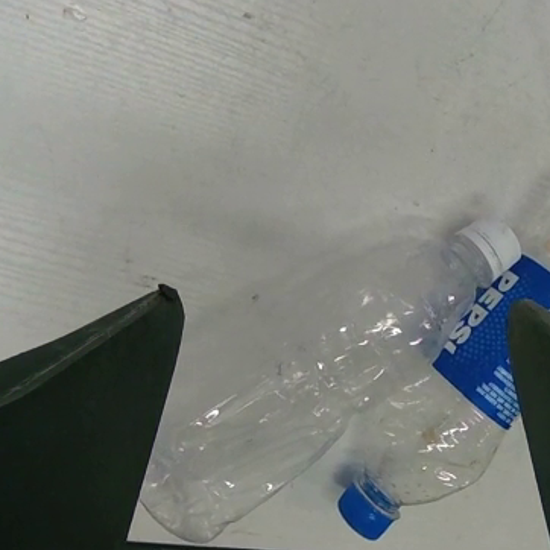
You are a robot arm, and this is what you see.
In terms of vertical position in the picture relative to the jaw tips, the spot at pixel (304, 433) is further down.
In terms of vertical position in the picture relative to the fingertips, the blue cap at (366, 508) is further down.
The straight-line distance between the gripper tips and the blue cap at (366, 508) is 8 inches.
